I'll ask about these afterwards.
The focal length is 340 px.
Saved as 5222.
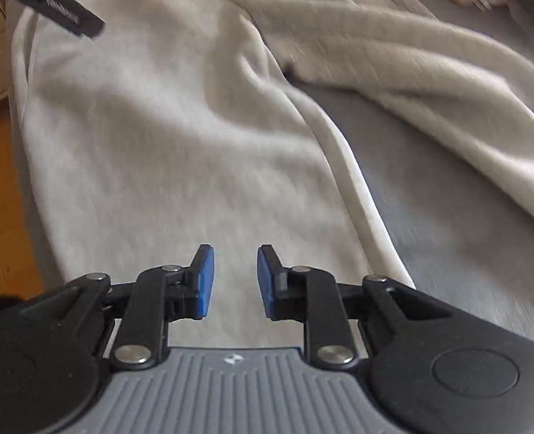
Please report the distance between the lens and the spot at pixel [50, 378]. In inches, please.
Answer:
1.8 in
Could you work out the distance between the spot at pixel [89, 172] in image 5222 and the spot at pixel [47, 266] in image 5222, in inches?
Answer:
2.4 in
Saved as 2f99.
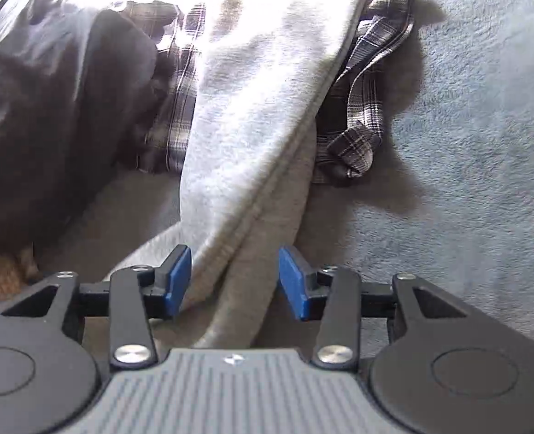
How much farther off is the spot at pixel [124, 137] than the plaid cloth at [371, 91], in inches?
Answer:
2.6 in
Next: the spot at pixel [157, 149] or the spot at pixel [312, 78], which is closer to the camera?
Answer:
the spot at pixel [312, 78]
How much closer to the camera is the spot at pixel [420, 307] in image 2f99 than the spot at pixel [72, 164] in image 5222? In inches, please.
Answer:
3.6 in
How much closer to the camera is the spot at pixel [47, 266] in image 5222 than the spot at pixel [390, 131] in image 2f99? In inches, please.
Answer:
2.1 in
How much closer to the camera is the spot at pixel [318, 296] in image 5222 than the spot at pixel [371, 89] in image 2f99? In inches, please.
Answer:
5.5 in
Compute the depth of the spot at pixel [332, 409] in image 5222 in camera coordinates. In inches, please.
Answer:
1.9 in
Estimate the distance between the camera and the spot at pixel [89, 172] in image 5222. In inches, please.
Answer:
6.9 in
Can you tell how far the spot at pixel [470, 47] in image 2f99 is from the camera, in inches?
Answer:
8.3 in
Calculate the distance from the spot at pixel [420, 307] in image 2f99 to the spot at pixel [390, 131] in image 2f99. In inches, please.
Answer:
6.5 in
